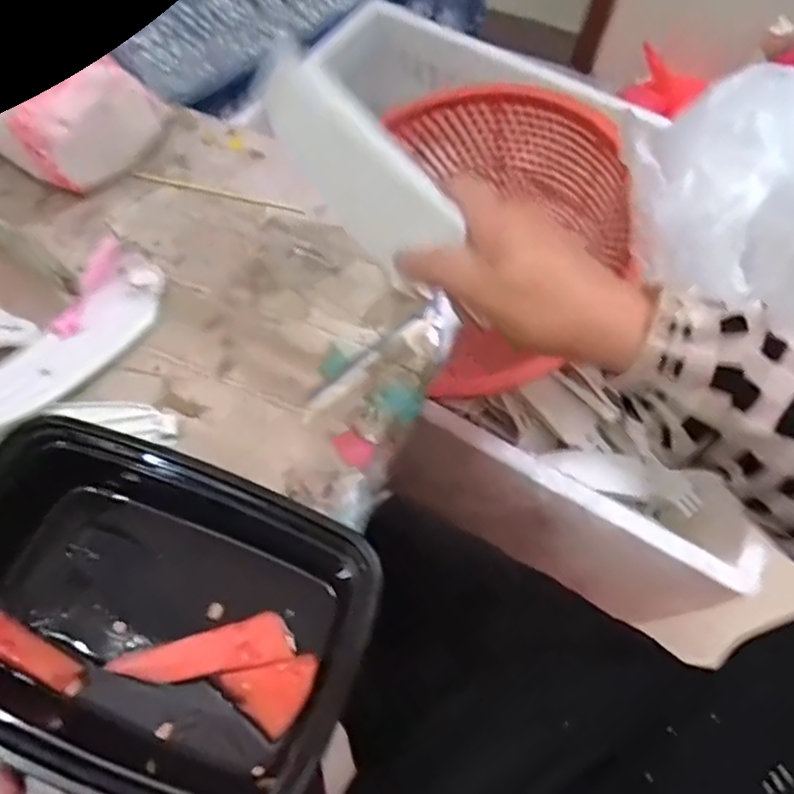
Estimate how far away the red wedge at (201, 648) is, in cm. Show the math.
Edge pixels: (108, 670), (289, 630)
Real span ≈ 9.6 cm
Span in pixels = √((289 - 108)² + (670 - 630)²) = 185 px
Focal length ≈ 630 px
Depth = focal length × real span / span in pixels = 630 × 9.6 / 185 = 32.7 cm
